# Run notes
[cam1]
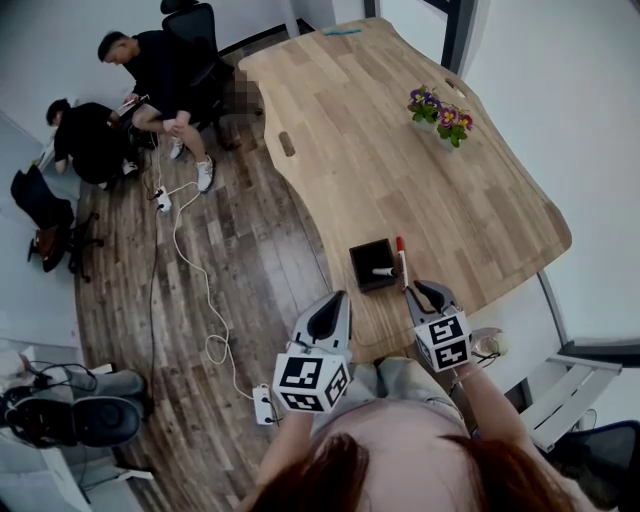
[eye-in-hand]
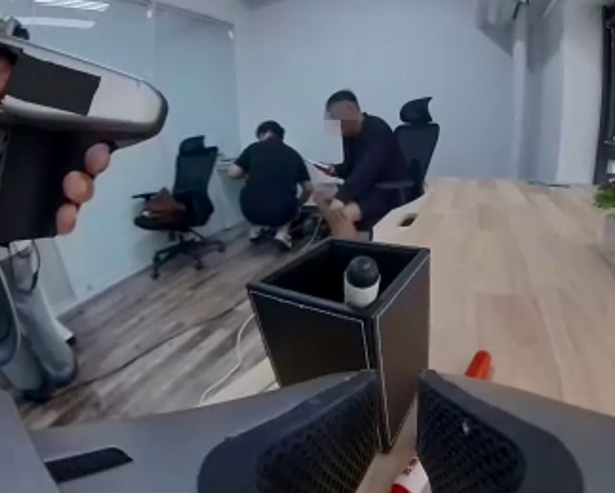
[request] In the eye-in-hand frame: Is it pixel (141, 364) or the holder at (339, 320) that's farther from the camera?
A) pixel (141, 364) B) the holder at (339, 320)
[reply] A
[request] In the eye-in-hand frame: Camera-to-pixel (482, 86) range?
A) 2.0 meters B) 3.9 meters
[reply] A
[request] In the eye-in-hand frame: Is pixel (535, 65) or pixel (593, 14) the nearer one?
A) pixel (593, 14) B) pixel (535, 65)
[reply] A
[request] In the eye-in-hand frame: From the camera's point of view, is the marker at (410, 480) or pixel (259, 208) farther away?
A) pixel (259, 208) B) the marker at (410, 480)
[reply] A
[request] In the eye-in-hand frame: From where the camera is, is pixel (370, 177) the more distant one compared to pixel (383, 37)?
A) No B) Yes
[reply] A
